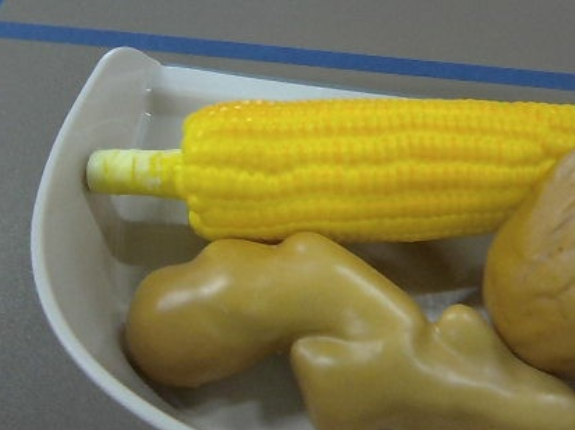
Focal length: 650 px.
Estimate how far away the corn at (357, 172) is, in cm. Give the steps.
True size ~ 4.4 cm
Edges: (356, 99), (359, 240)
Size in the image = sqrt((359 - 356)**2 + (240 - 99)**2) = 141 px
Distance from the camera = focal length * true size / size in the image = 650 * 4.4 / 141 = 20.3 cm
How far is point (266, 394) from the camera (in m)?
0.204
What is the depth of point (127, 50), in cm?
27.4
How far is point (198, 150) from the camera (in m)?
0.194
